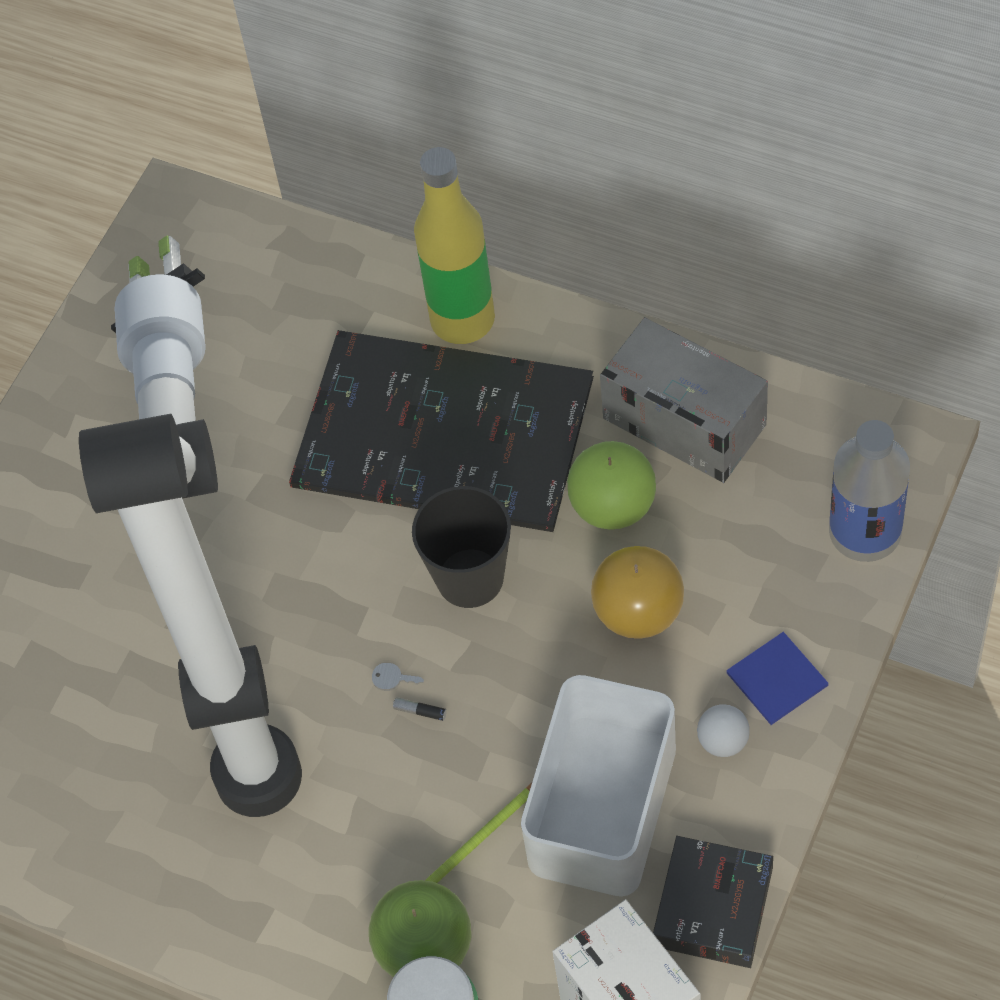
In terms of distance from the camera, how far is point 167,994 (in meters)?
2.94

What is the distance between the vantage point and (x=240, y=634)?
214.2 centimetres

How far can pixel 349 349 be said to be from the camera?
7.445 feet

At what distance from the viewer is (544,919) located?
78.40 inches

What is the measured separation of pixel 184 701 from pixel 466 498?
1.104ft

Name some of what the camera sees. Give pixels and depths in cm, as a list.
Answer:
- cup [464, 543]: 215.5 cm
- bin [599, 785]: 204.3 cm

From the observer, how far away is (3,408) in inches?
89.67

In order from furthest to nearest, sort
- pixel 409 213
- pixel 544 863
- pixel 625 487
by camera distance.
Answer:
pixel 409 213, pixel 625 487, pixel 544 863

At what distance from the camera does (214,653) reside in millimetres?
1829

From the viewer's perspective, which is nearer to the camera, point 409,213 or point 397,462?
point 397,462

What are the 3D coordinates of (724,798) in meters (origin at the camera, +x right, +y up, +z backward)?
(0.183, -0.243, -2.032)

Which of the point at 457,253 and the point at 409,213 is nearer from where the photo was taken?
the point at 457,253

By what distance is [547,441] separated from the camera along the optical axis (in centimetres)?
220.4

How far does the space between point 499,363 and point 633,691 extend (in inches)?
15.16

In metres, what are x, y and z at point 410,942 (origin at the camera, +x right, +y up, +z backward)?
(-0.069, -0.340, -1.916)

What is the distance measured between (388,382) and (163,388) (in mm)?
405

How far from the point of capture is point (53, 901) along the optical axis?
6.664ft

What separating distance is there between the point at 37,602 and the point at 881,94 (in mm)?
863
